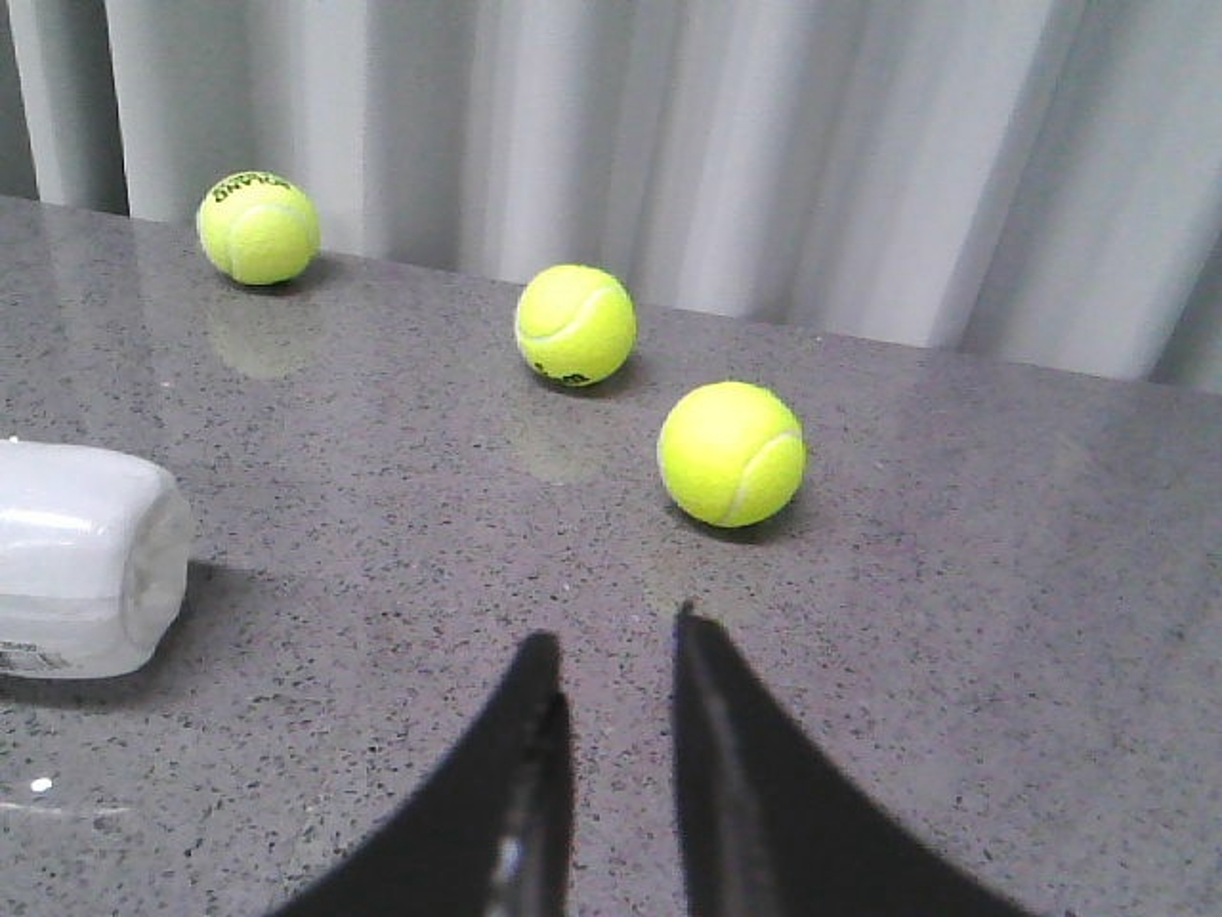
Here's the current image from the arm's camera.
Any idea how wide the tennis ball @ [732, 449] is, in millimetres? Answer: Approximately 65 millimetres
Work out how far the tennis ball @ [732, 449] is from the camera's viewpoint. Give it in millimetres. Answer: Approximately 402 millimetres
